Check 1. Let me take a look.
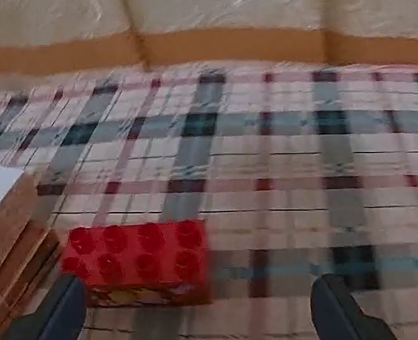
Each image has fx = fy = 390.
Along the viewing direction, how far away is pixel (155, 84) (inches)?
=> 11.5 inches
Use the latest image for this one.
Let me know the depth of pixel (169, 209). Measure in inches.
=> 7.8 inches
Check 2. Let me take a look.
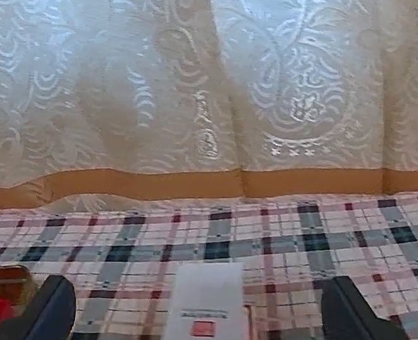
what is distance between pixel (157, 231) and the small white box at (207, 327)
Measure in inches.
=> 7.0 inches
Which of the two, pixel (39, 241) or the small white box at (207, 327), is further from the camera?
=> Pixel (39, 241)
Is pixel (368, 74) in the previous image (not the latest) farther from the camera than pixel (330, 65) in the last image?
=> Nope
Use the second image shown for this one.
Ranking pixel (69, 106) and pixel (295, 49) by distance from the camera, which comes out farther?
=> Pixel (69, 106)
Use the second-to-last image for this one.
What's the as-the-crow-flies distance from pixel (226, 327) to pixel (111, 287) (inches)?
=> 1.9 inches
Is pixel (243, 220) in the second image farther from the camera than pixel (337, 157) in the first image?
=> Yep
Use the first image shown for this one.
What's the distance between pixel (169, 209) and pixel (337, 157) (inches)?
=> 3.9 inches
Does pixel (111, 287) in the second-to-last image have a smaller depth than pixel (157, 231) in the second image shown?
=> Yep
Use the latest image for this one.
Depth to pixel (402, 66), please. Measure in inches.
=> 13.2 inches
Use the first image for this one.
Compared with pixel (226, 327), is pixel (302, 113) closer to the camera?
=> Nope
